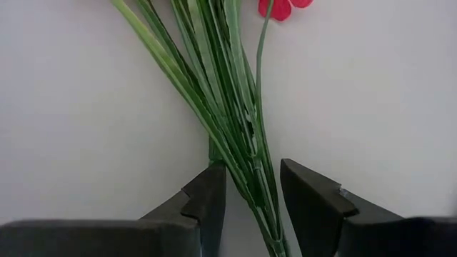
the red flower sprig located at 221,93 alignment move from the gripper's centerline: 0.014m left and 0.034m up
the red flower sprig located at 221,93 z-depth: 0.112m
